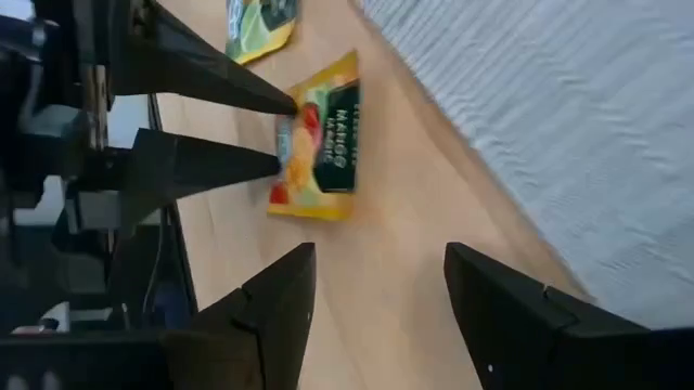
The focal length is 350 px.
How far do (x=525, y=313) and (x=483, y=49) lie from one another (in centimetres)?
8.7

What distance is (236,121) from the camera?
0.766 ft

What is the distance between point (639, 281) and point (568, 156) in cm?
3.5

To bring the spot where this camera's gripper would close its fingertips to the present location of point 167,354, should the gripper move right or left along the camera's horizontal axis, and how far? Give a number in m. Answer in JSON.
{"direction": "left", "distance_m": 0.029}

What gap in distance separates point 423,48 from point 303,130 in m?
0.069

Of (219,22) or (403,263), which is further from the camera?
(219,22)

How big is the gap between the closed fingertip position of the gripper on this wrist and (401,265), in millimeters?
28

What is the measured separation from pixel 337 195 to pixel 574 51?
0.097 meters

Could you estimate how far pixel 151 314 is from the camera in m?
0.249

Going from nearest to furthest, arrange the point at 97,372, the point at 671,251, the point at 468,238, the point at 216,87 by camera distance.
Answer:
the point at 97,372
the point at 671,251
the point at 468,238
the point at 216,87

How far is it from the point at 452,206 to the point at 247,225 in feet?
0.462

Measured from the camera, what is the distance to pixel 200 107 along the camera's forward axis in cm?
28.2

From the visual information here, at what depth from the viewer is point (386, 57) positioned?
0.146 meters

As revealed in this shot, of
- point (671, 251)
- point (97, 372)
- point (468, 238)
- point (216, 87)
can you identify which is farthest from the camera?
point (216, 87)

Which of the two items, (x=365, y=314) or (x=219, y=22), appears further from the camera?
(x=219, y=22)

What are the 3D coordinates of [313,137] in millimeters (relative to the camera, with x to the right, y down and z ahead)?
(-18, -28, 165)

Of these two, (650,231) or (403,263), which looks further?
(403,263)

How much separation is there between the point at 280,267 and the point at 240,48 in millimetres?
188

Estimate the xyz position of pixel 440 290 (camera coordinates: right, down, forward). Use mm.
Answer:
(30, 33, 122)

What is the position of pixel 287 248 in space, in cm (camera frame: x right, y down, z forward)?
(-3.5, 2.8, 18.8)

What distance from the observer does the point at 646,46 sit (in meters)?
0.086

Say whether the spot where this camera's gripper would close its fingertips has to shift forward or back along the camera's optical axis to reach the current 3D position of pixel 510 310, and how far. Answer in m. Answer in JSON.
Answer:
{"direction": "back", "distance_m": 0.038}

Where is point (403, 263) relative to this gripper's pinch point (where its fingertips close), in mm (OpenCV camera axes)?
(9, 7, 25)

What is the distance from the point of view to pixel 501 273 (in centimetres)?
8.1

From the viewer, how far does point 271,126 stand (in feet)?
0.654

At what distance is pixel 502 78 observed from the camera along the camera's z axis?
111 mm

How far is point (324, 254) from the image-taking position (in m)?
0.166
